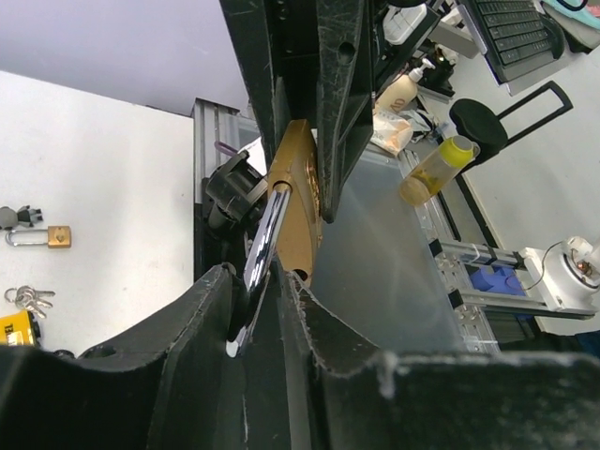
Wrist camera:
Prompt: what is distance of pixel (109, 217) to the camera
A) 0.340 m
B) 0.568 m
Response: B)

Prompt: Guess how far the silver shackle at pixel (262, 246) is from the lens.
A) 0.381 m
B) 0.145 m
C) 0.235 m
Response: B)

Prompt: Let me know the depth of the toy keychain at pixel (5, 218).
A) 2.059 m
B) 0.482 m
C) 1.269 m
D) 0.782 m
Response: B)

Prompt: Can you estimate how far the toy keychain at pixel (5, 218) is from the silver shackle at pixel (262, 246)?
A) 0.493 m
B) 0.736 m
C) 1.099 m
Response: A)

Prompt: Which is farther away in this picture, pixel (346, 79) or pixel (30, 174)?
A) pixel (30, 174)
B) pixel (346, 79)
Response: A)

